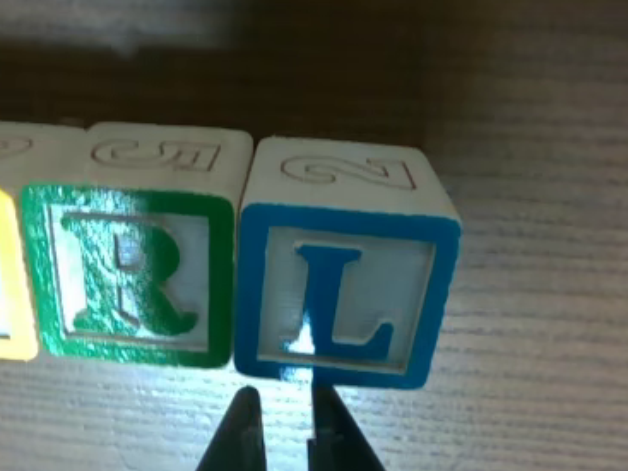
Operator: Checking: how far is point (28, 182) from point (603, 249) (centimetres)?
Robot: About 10.1 centimeters apart.
Operator: Tell me the distance from the camera to point (603, 249). I need it in centimetres.
Robot: Roughly 10.9 centimeters from the viewpoint.
Operator: Is point (28, 182) nearer to the point the photo was taken from than point (380, 139)? Write 1 for yes and 0 for no.
Robot: 1
Operator: Would point (223, 266) be farther from the viewpoint than point (399, 463)? Write 1 for yes and 0 for no.
Robot: 0
Operator: What's the range from the camera to point (2, 60) (centimetres)?
Robot: Around 9.3 centimeters.
Operator: What is the distance between the camera and point (74, 281) (centimetres)?
Robot: Close to 7.8 centimeters.
